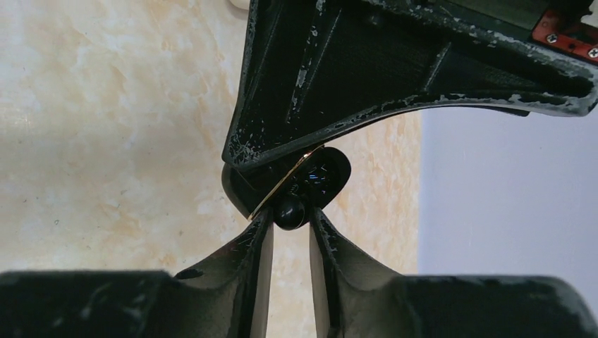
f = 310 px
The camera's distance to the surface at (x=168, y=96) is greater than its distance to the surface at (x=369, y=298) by 20.8 centimeters.
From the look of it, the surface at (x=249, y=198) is 14.0 centimeters from the camera.
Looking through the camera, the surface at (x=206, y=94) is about 28.2 centimeters away.
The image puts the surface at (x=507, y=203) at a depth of 52.8 centimeters.
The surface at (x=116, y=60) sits 23.0 centimeters from the camera.
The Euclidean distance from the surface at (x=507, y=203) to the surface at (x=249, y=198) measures 55.0 centimeters.
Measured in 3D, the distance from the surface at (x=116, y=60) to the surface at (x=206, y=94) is 7.6 centimeters.
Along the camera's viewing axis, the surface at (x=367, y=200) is 48.0 centimeters out.
